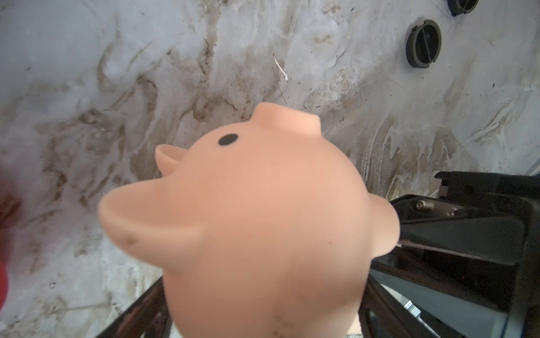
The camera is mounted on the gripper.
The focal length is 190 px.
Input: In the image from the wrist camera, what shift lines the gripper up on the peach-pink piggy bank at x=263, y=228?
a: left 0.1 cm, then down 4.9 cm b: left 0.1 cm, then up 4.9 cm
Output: b
